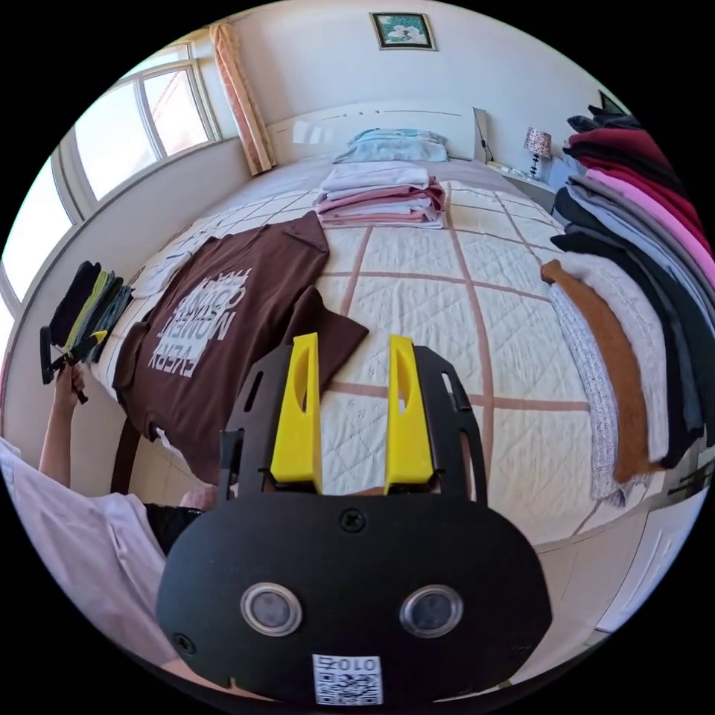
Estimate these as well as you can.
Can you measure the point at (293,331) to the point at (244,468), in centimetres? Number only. 22.7
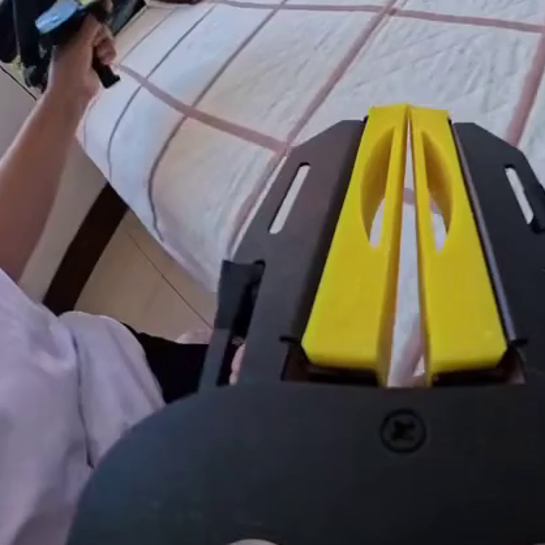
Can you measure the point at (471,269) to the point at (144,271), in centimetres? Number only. 145.6
